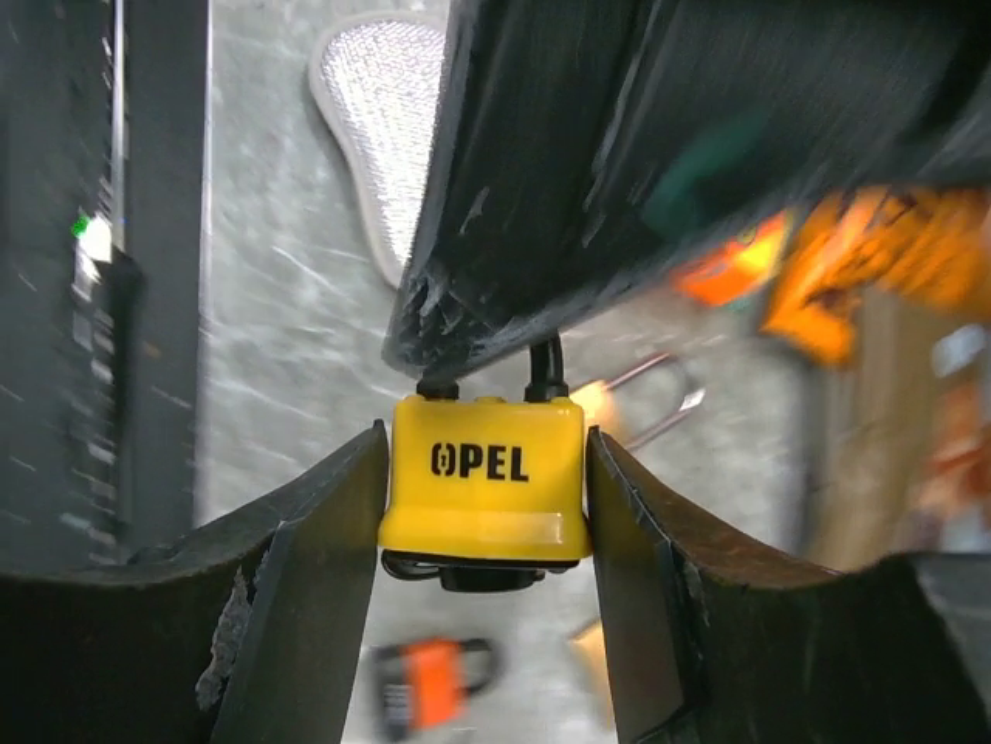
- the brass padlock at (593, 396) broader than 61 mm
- No
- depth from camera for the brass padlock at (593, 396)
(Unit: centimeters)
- I'd estimate 36.0 cm.
